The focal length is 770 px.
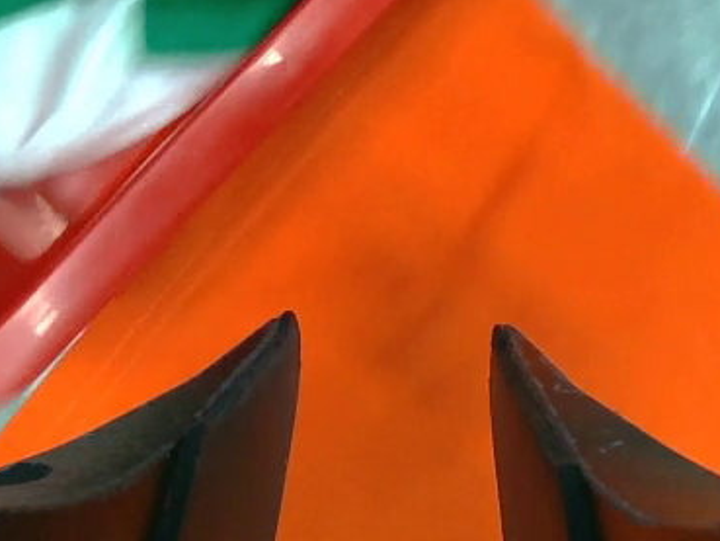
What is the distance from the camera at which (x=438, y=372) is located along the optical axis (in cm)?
26.0

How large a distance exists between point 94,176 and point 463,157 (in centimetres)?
11.3

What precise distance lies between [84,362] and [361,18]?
14.3cm

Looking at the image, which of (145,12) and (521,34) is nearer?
(145,12)

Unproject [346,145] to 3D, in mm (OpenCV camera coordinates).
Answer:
(-4, -39, 241)

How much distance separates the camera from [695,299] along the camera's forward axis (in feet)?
0.885

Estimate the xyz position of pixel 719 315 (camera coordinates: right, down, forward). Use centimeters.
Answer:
(13.3, 1.7, 27.2)

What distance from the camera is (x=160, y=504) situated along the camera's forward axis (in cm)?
7.7

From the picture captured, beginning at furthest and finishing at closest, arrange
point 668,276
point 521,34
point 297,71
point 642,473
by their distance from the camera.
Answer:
point 668,276 → point 521,34 → point 297,71 → point 642,473

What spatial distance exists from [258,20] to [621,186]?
145 millimetres

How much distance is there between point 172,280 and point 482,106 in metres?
0.112

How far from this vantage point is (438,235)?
25.1 cm

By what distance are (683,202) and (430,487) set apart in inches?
5.30

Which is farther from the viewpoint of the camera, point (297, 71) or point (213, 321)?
point (213, 321)

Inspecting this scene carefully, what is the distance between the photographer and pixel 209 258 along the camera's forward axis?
24.2 cm

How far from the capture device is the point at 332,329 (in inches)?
9.92

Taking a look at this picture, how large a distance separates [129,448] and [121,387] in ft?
0.549

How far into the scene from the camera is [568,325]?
0.264 metres

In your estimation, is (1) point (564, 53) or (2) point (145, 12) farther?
(1) point (564, 53)

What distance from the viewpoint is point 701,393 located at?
0.909ft

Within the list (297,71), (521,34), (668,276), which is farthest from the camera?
(668,276)

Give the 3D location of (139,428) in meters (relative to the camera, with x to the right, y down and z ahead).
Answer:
(-0.026, 0.019, 0.094)

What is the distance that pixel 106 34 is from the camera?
0.211 meters
